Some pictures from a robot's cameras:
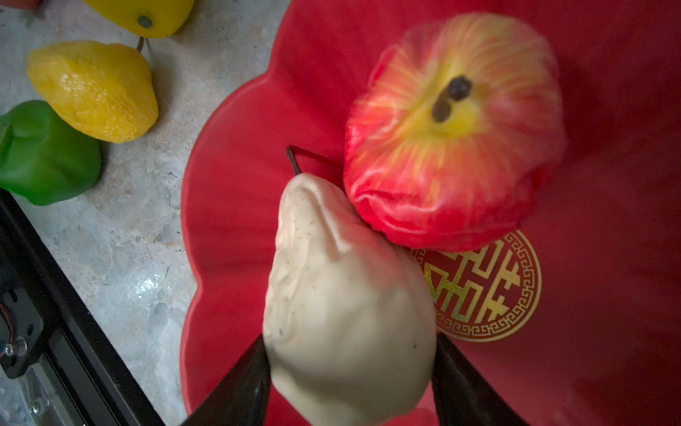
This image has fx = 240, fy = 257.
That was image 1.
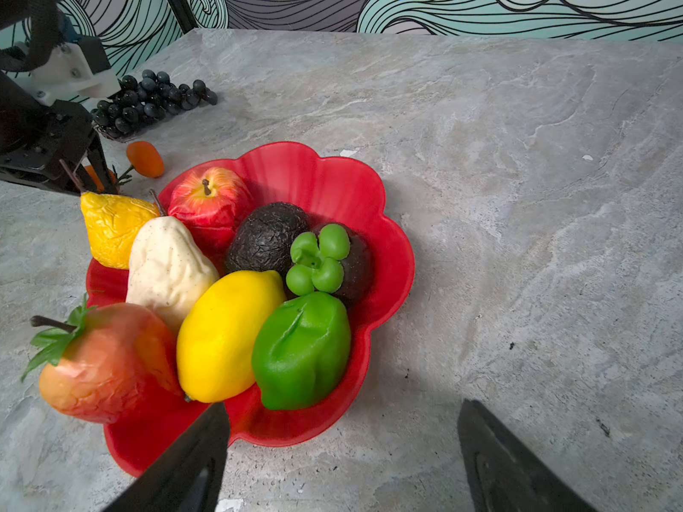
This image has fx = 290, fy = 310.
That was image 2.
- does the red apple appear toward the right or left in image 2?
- left
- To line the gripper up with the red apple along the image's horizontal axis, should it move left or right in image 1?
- right
